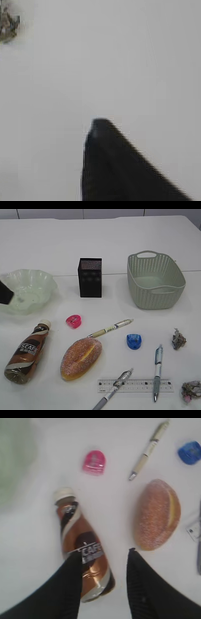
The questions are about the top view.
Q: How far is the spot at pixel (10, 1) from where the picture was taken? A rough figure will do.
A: 346 mm
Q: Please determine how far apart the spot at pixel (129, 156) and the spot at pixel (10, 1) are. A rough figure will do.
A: 266 mm
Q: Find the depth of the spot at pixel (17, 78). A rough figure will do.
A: 338 mm
